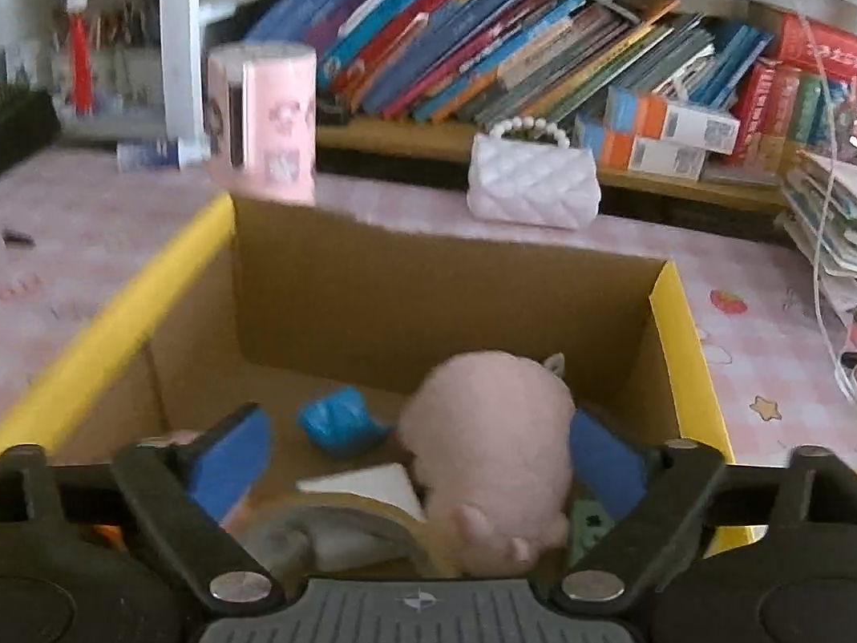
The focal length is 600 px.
Determine whether the small blue toy located at <341, 420> is wider than 50 mm. Reply YES or NO. Answer: NO
depth of the tape roll located at <317, 528> Answer: 227 mm
From the camera, how far is the pink plush located at <486, 420>? Answer: 251 mm
Estimate depth: the white card located at <373, 480>. Answer: 274 mm
